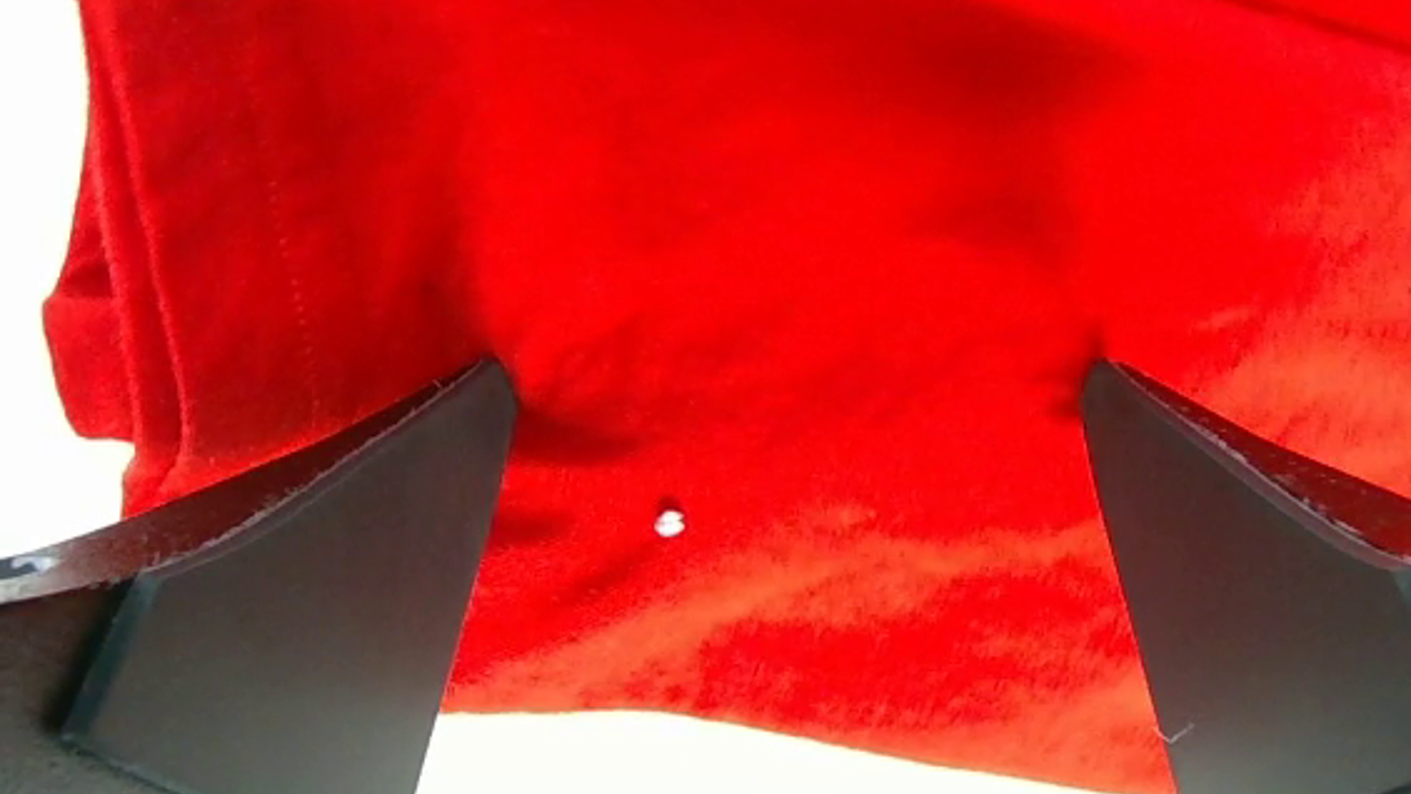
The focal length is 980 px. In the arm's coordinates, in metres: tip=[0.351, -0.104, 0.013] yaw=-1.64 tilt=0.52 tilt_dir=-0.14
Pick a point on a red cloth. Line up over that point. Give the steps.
Red cloth: pixel (790, 58)
Going straight down, the gripper lands at: (793, 385)
Error right in the picture ≈ 0.001 m
Error up in the picture ≈ 0.049 m
Picture right, in the arm's axes = (cos(yaw), sin(yaw)) = (cos(-1.64), sin(-1.64)) = (-0.069, -0.998)
Picture up, in the arm's axes = (-sin(yaw), cos(yaw)) = (0.998, -0.069)
Move = error right × picture right + error up × picture up = 0.001 × (-0.069, -0.998) + 0.049 × (0.998, -0.069) = (0.049, -0.004) m
Target = tip + move = (0.351, -0.104) + (0.049, -0.004) = (0.400, -0.108) m
Distance to move = √(0.049² + (-0.004)²) = 0.049 m
Lined up before the move (within 0.02 m)? 0.049 ≥ 0.02, so no
